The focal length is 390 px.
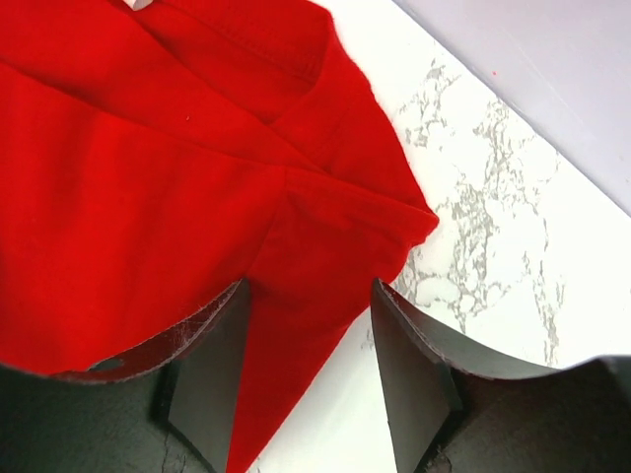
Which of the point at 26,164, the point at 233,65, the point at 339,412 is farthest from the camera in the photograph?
the point at 339,412

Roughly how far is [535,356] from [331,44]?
0.608 ft

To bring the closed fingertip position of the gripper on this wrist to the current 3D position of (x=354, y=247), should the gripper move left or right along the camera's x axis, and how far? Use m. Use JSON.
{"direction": "right", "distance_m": 0.019}

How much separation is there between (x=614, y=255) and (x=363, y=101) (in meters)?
0.173

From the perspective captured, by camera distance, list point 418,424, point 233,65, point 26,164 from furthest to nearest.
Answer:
point 233,65 > point 26,164 > point 418,424

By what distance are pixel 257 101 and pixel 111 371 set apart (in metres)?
0.115

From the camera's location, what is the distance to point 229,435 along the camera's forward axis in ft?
0.375

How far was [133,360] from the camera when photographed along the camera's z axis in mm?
77

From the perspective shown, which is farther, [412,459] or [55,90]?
[55,90]

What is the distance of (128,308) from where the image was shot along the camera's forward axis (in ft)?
0.456

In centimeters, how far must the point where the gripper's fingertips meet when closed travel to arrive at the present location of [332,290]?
1.4

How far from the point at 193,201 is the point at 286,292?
0.050 m

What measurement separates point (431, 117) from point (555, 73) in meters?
0.060

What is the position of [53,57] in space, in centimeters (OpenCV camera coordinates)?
(-8.8, -6.1, 13.0)

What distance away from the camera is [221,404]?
10.4cm

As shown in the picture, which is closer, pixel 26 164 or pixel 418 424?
pixel 418 424

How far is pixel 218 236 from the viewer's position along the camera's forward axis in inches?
5.72

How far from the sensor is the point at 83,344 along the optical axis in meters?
0.134

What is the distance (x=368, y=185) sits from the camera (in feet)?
0.534

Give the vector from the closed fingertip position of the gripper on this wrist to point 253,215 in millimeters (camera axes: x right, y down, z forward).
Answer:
(-21, -29, 0)

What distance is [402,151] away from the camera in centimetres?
17.0

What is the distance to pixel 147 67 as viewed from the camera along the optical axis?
5.48 inches

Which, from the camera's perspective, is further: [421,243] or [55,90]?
[421,243]

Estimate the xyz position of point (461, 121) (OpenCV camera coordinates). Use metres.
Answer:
(0.071, -0.056, 0.185)

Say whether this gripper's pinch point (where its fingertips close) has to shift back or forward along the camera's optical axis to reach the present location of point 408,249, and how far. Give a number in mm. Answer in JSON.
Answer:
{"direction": "forward", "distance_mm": 24}

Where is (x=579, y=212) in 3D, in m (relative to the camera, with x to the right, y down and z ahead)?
(0.145, -0.014, 0.208)

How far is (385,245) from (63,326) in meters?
0.125
